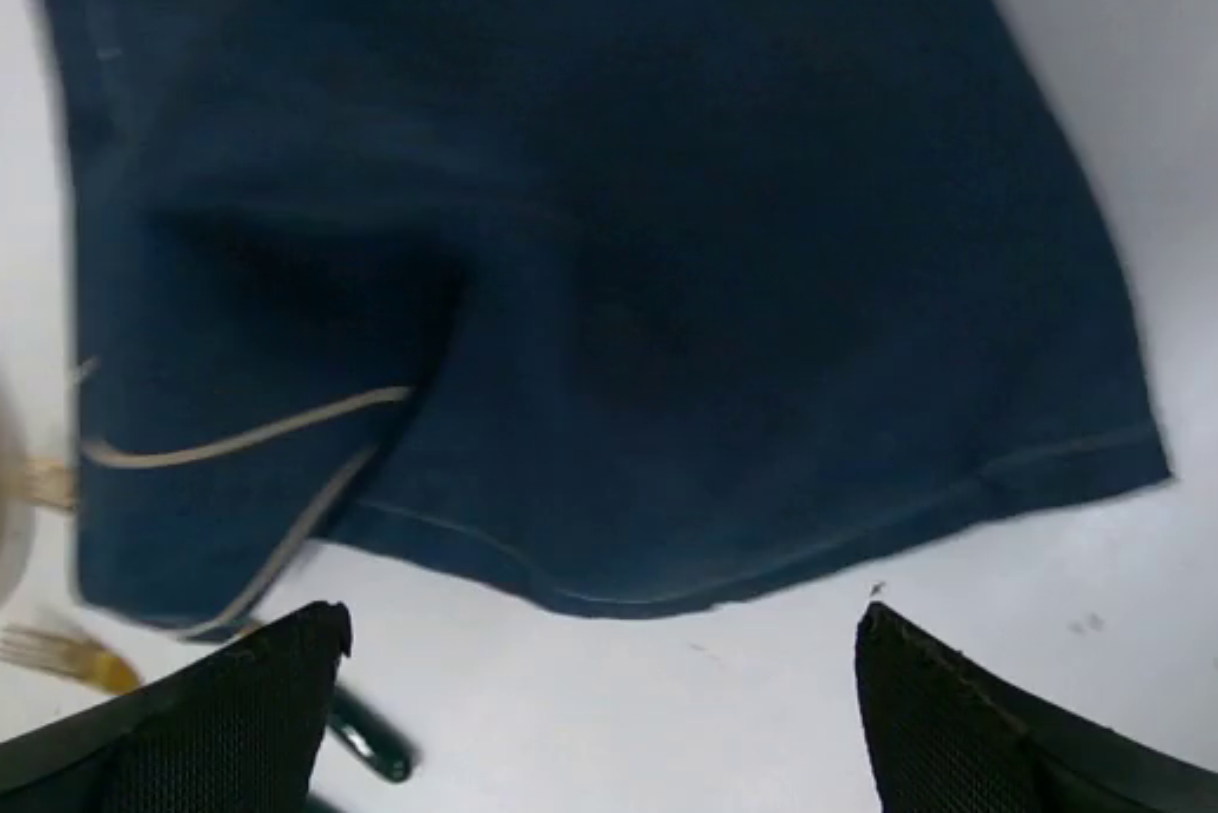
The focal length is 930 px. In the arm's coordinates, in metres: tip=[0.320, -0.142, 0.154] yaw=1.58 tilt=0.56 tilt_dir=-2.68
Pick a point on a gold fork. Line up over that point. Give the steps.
Gold fork: pixel (76, 658)
Spot straight below the gripper: (737, 402)
Error right in the image ≈ -0.280 m
Error up in the image ≈ -0.134 m
Image right, in the arm's axes = (cos(yaw), sin(yaw)) = (cos(1.58), sin(1.58)) = (-0.009, 1.000)
Image up, in the arm's axes = (-sin(yaw), cos(yaw)) = (-1.000, -0.009)
Move = error right × image right + error up × image up = -0.280 × (-0.009, 1.000) + (-0.134) × (-1.000, -0.009) = (0.137, -0.279) m
Target = tip + move = (0.320, -0.142) + (0.137, -0.279) = (0.457, -0.421) m
Distance to move = √(0.137² + (-0.279)²) = 0.311 m
Already lined up (within 0.02 m)? 0.311 ≥ 0.02, so no
